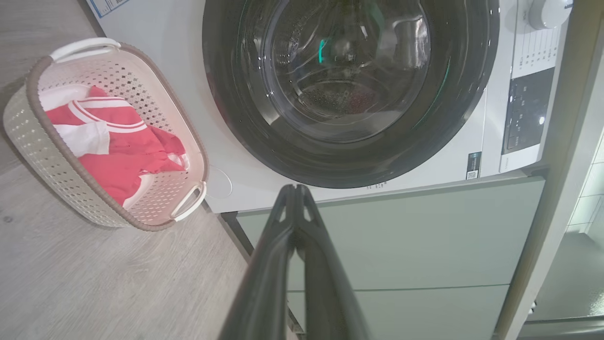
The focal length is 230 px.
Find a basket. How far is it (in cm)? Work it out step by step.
Pixel: (114, 67)
Edge pixels: (49, 185), (173, 92)
Size in the image = sqrt((173 - 49)^2 + (185 - 92)^2) = 155 px
Physical size: about 26.9 cm
Distance from the camera = focal length * physical size / size in the image = 230 * 26.9 / 155 = 39.9 cm
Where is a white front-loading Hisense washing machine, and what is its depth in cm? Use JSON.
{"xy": [359, 98], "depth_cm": 49.5}
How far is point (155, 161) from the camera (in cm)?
46.7
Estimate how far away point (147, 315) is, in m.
0.510
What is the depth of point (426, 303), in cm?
85.2
